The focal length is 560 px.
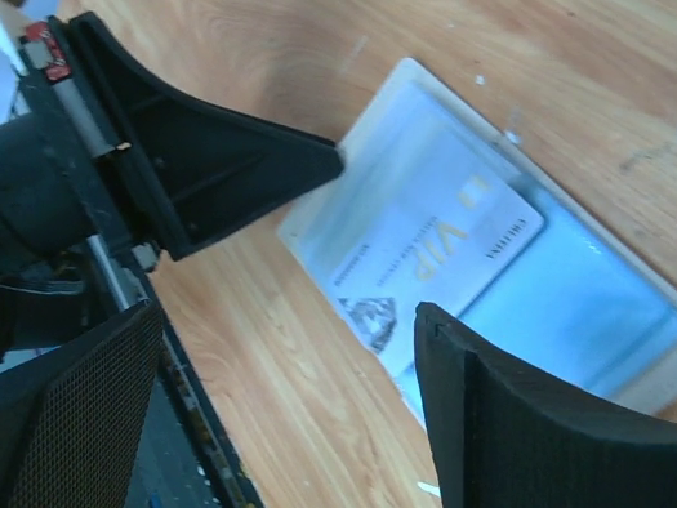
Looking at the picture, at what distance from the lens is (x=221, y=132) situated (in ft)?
0.75

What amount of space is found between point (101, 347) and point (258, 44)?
24.9cm

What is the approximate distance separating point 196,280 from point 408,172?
0.577ft

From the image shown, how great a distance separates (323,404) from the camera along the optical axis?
0.898 feet

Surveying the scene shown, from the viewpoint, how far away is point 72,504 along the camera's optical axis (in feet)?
0.30

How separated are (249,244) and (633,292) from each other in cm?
19.9

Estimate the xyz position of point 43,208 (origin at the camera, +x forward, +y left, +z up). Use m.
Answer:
(0.207, 0.114, 0.018)

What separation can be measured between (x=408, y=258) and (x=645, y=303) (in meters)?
0.09

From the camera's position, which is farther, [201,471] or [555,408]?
[201,471]

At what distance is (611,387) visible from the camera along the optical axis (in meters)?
0.18

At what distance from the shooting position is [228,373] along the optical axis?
1.068 feet

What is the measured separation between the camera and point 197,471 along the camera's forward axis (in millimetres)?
346

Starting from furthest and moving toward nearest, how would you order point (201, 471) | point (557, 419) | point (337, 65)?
point (201, 471) > point (337, 65) > point (557, 419)

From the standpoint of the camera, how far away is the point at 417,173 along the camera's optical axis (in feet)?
0.74

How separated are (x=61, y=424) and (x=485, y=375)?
69 millimetres

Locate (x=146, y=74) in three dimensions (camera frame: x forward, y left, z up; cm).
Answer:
(20.6, 7.3, 6.9)

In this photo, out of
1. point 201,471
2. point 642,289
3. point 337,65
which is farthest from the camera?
point 201,471

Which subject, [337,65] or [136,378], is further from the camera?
[337,65]

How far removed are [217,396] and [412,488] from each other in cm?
14.2

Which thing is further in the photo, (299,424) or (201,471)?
(201,471)

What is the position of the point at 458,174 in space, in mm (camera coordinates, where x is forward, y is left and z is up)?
(213, -45, 30)

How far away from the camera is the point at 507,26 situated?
210mm

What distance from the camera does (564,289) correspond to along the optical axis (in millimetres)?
191
